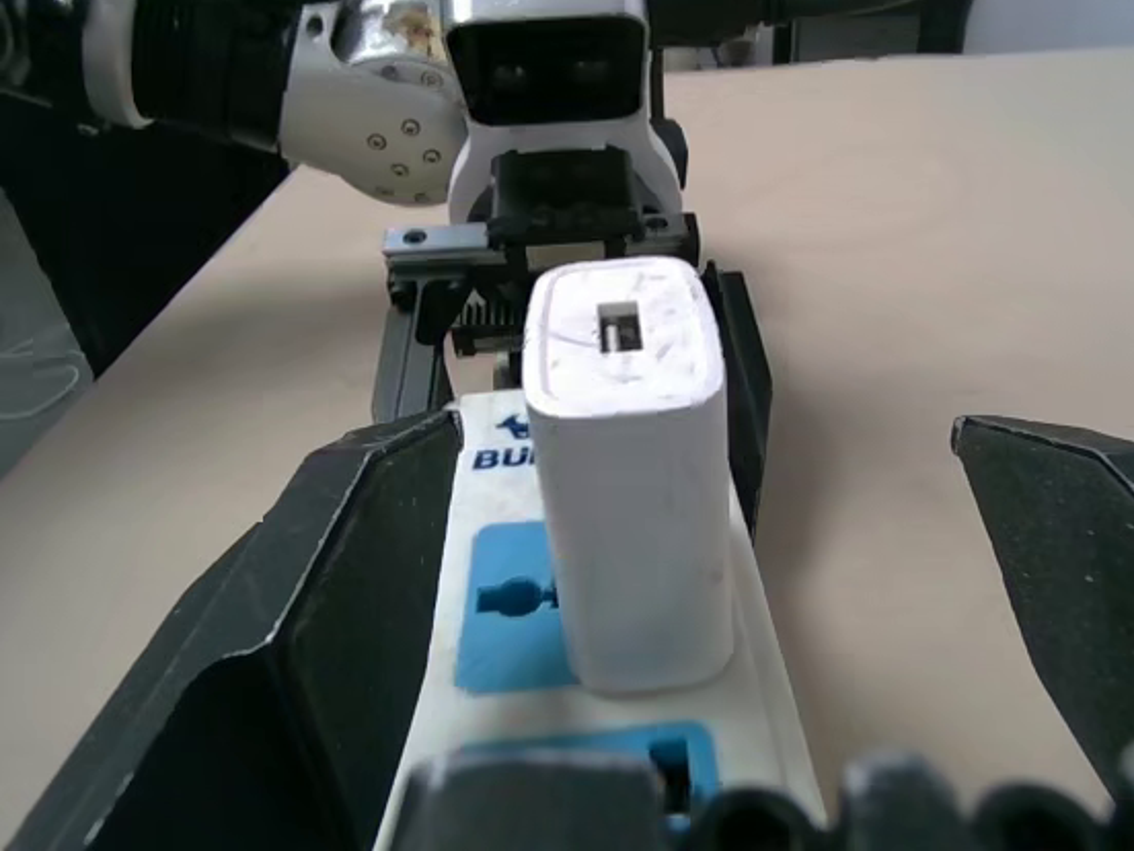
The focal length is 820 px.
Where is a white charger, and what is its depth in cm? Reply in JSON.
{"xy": [627, 482], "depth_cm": 10.3}
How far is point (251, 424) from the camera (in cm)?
25.1
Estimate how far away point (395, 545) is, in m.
0.08
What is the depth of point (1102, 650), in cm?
7.3
